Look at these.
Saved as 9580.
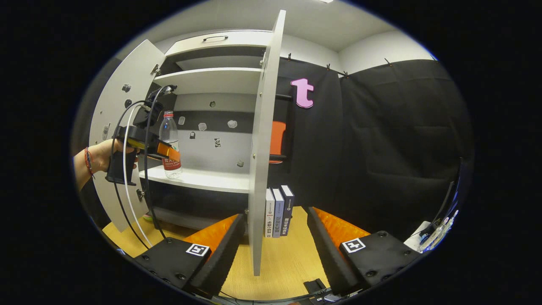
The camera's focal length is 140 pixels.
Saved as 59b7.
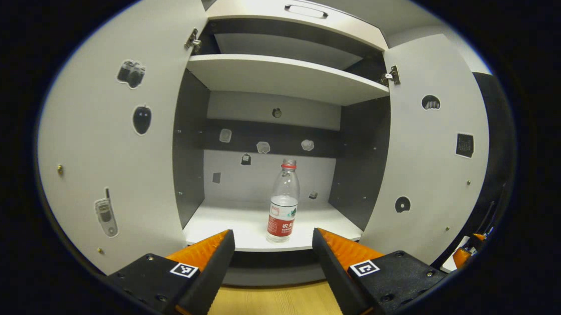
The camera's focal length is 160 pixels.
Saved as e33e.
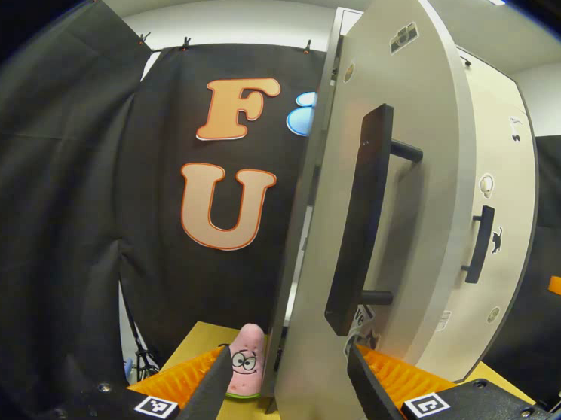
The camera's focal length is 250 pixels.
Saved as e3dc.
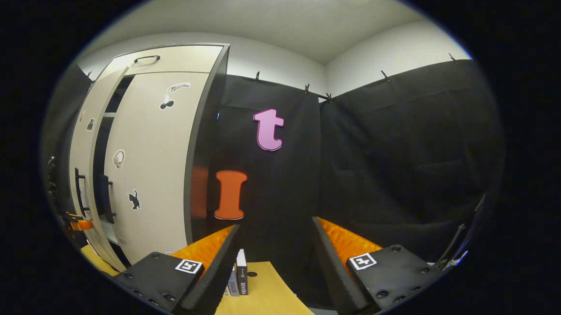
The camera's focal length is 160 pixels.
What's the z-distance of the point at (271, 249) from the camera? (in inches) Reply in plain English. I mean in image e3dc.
The camera is 30.0in from the point at (271, 249).
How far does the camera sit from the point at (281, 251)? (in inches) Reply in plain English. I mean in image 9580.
It's about 17.6in away.
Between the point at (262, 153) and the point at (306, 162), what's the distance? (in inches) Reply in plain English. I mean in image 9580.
Best guess: 30.2in.
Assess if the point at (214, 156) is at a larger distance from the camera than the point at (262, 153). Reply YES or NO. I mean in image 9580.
YES
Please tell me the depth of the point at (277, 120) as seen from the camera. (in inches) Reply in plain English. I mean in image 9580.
Somewhere near 31.6in.
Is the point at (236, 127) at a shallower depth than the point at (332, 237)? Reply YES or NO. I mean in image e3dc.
NO
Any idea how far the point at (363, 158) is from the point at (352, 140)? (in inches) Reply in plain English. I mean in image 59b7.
Best guess: 3.8in.
